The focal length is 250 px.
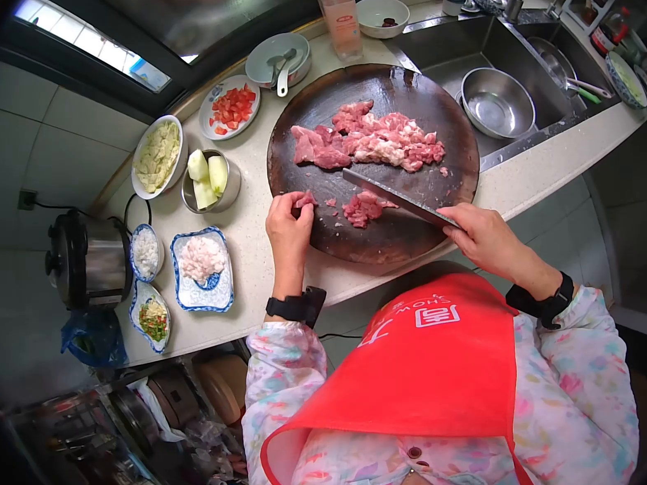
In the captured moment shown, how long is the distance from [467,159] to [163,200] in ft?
2.366

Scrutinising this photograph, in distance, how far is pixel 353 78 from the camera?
0.420 meters

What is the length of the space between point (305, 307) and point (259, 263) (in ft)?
0.617

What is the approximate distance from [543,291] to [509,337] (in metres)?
0.114

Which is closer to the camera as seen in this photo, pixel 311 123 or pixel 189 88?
pixel 311 123

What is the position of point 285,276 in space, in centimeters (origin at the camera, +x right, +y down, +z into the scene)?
(-5.4, 4.9, 35.8)

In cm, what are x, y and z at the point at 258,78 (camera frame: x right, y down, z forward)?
(-15.3, -37.2, 47.7)

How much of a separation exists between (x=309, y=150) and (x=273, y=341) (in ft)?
1.009

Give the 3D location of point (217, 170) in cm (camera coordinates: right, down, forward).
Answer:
(-22.2, -14.8, 47.9)

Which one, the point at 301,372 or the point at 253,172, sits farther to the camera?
the point at 253,172

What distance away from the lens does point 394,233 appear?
391mm

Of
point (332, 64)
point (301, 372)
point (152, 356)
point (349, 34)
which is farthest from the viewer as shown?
point (152, 356)

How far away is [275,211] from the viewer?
0.367 meters

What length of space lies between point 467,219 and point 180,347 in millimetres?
732

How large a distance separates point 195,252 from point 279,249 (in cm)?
26.6

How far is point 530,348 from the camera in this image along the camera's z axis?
0.589 feet

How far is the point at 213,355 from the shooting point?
1.139 meters

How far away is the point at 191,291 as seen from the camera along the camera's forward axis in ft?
1.759

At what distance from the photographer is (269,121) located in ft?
1.671

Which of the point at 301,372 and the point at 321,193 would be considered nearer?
the point at 301,372

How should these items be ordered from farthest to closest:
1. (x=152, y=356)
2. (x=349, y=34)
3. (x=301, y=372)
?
(x=152, y=356), (x=349, y=34), (x=301, y=372)

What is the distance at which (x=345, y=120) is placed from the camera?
40.5cm

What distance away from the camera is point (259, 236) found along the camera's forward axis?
50.4cm
